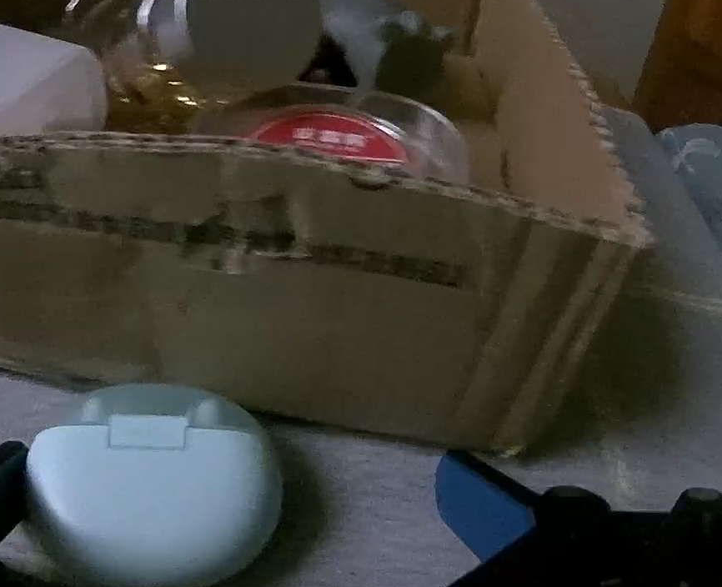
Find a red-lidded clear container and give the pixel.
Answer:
(342,141)

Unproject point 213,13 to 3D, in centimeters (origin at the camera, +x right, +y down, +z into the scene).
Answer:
(-3.2, -6.6, 13.4)

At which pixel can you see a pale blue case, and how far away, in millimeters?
[152, 491], 116 millimeters

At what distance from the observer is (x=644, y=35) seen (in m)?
0.727

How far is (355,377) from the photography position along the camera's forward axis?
0.445ft

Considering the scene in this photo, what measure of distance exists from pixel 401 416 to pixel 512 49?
0.549ft

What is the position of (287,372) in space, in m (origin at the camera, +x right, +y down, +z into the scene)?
(-0.016, 0.017, 0.136)

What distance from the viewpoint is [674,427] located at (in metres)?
0.180

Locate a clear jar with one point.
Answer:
(227, 20)

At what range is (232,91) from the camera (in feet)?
0.477

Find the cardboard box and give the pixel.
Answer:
(177,287)

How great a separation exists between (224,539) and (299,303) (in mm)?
50

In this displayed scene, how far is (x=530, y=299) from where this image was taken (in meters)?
0.116

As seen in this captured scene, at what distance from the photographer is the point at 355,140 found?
0.506 ft

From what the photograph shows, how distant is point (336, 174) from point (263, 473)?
6.5cm

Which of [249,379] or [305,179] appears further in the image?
[249,379]

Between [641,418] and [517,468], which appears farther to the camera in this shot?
[641,418]

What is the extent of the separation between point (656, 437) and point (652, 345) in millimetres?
39

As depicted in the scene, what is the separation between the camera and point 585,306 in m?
0.116

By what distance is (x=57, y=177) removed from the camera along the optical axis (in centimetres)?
10.4

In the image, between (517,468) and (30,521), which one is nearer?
(30,521)

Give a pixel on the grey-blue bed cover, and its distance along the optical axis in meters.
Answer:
(425, 537), 0.143 meters
